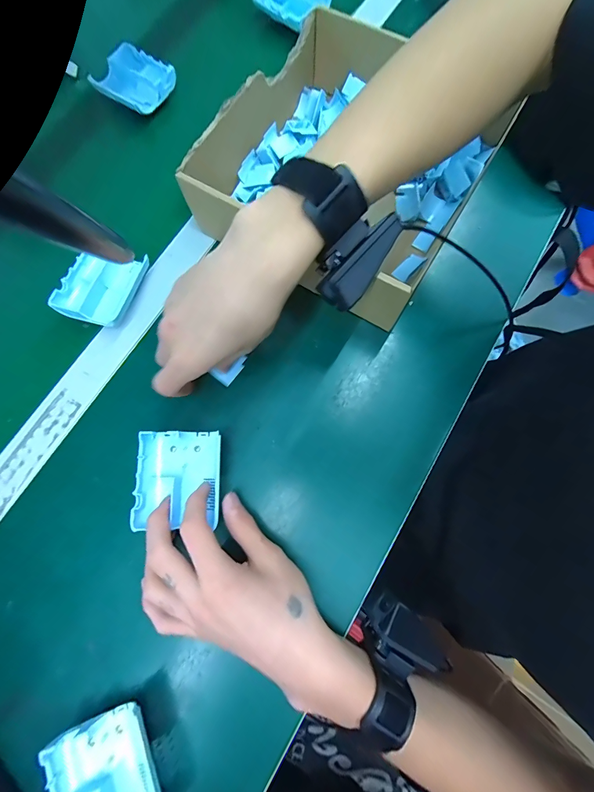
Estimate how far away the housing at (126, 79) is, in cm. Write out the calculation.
Opposite edges: (107, 58), (171, 93)
Actual size: about 8.5 cm
Apparent size = sqrt((171 - 107)^2 + (93 - 58)^2) = 73 px
Focal length: about 340 px
Depth = focal length * actual size / apparent size = 340 * 8.5 / 73 = 39.6 cm
